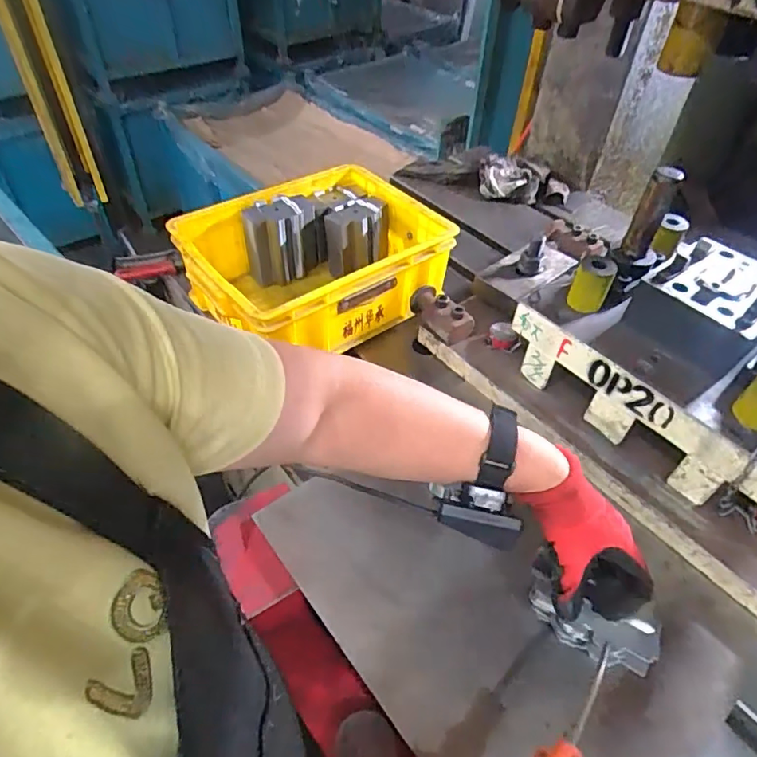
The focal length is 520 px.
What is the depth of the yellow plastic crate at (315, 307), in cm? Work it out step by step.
Edge pixels: (196, 307), (455, 223)
Physical span ≈ 42.6 cm
Span in the image = √((455 − 196)² + (307 − 223)²) = 272 px
Depth = focal length × physical span / span in the image = 520 × 42.6 / 272 = 81.4 cm
